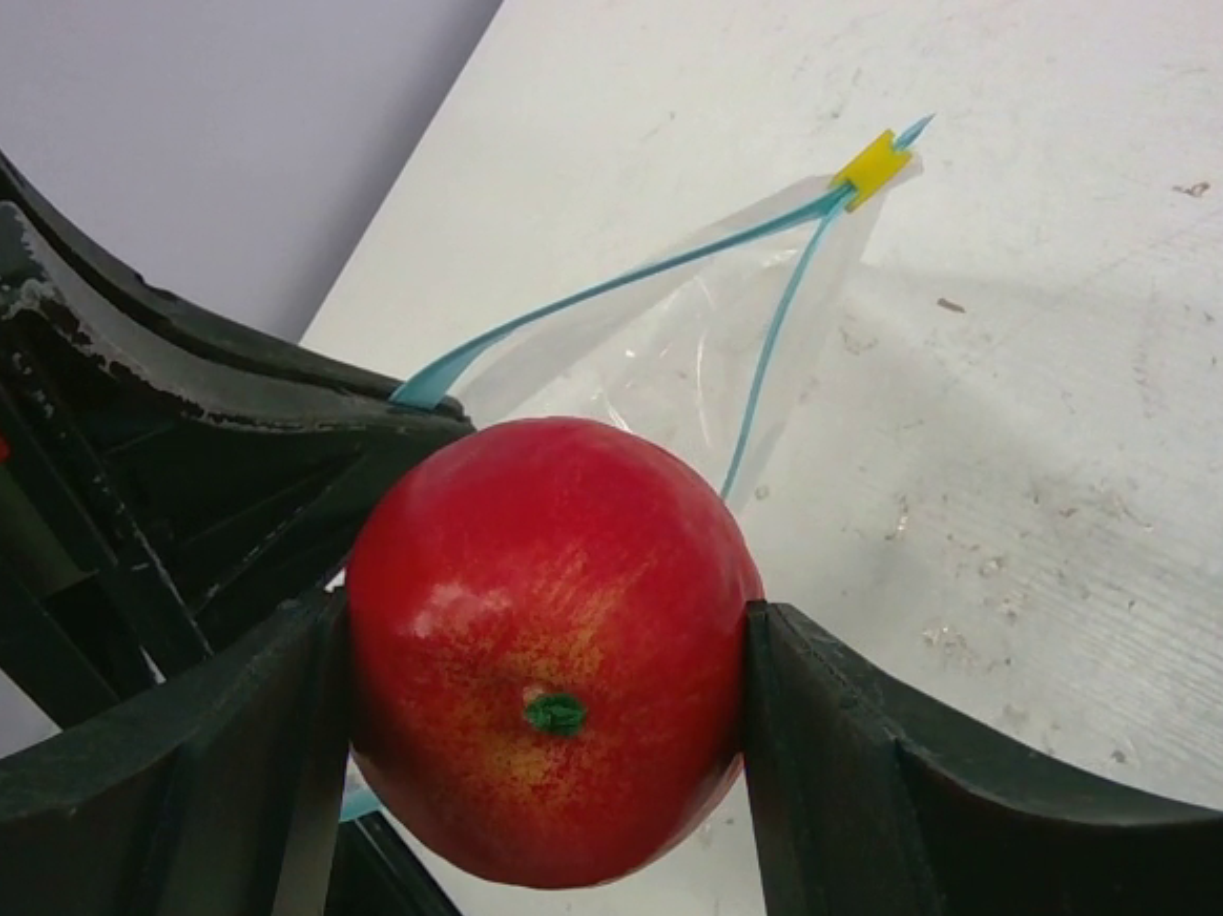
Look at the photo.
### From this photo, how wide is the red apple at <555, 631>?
5.8 centimetres

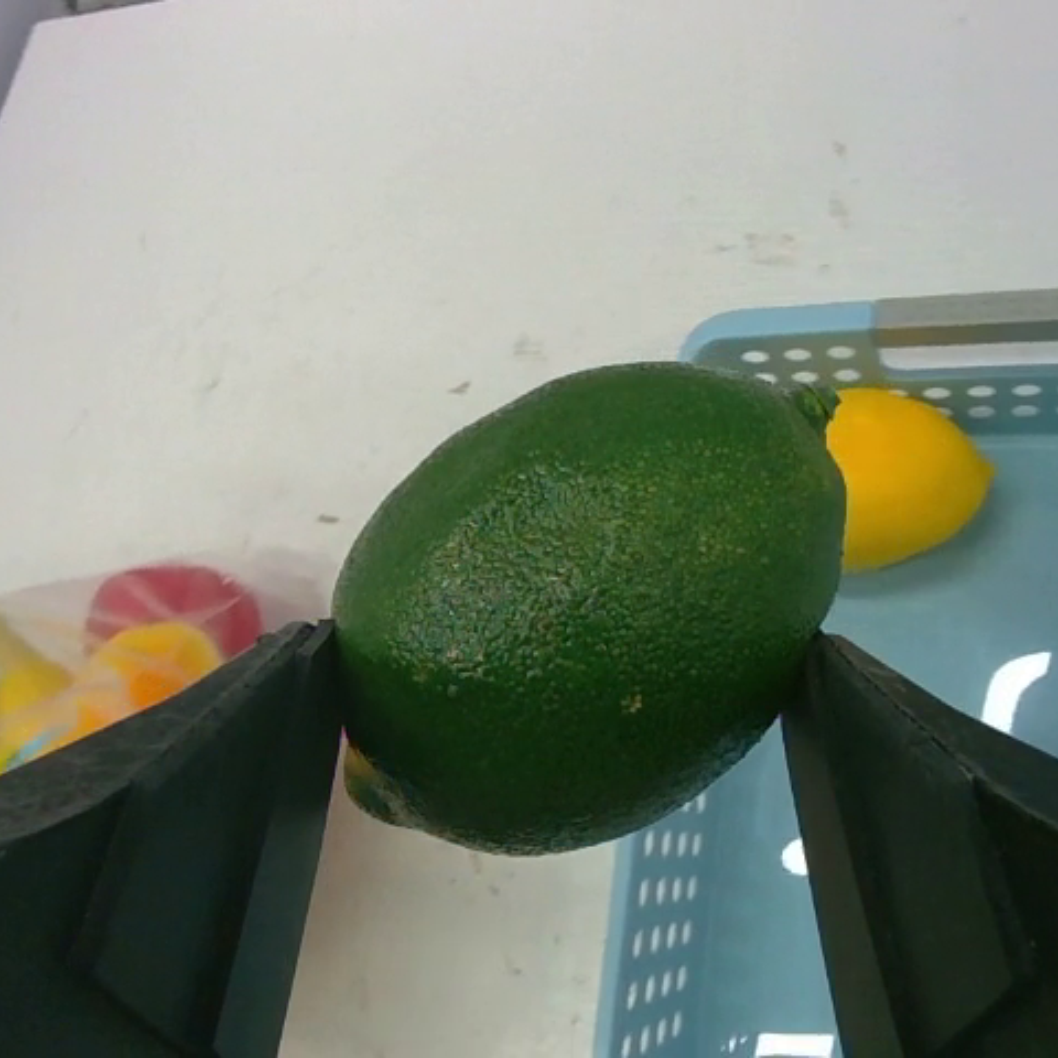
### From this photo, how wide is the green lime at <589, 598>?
7.0 centimetres

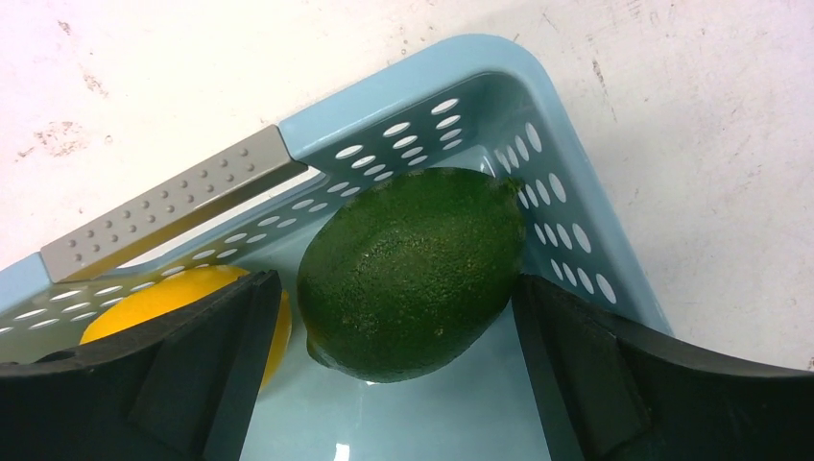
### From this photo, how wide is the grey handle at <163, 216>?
1.4 centimetres

